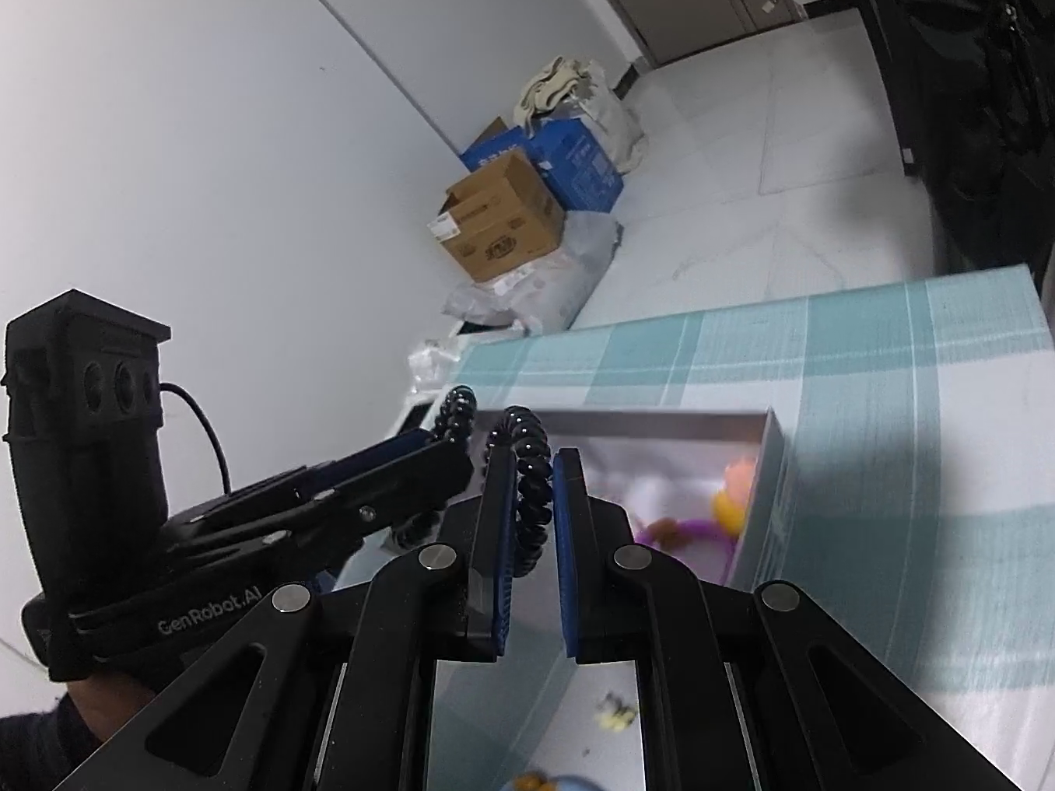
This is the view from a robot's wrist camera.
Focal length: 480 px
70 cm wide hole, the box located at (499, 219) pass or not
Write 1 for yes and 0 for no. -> 1
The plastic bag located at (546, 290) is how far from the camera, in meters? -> 1.084 m.
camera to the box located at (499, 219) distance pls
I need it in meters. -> 1.111 m.
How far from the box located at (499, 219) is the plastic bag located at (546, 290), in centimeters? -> 20.7 cm.
